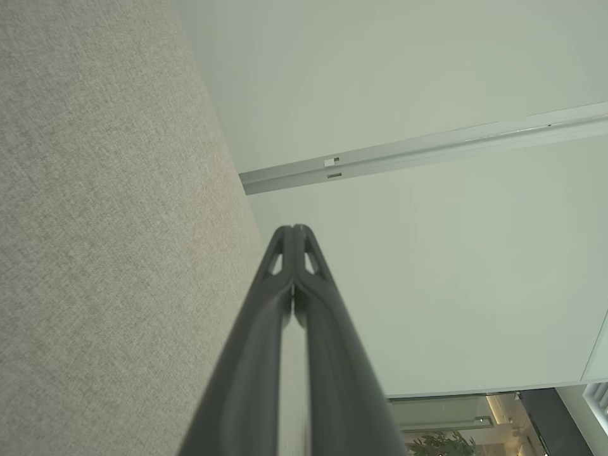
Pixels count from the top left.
camera range to the spot at pixel (22, 93)	0.14 metres.
the spot at pixel (210, 76) camera depth	0.65 metres.
metal rail (x, y)	(448, 142)
